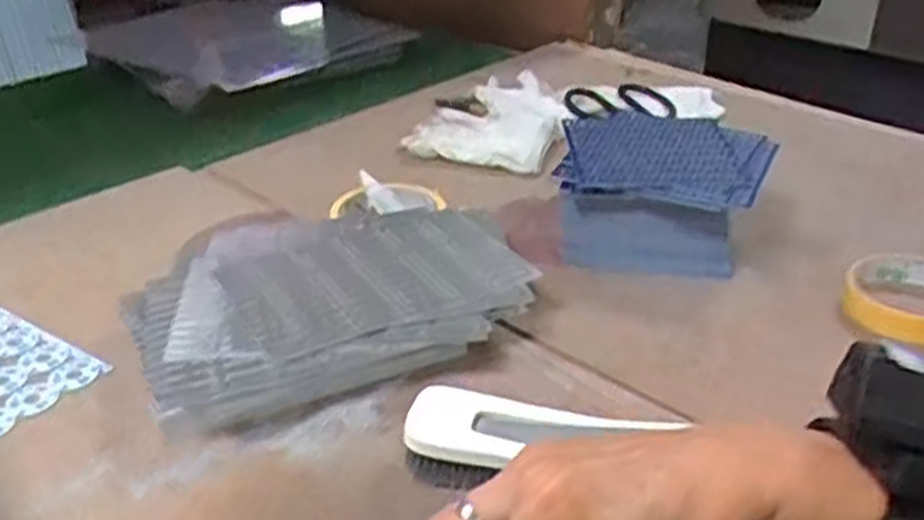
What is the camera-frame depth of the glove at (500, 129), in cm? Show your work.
Edges: (401, 139), (543, 162)
True span across the line of sight ≈ 14.4 cm
Apparent span = sqrt((543 - 401)^2 + (162 - 139)^2) = 144 px
Focal length ≈ 900 px
Distance = focal length * true span / apparent span = 900 * 14.4 / 144 = 90.0 cm
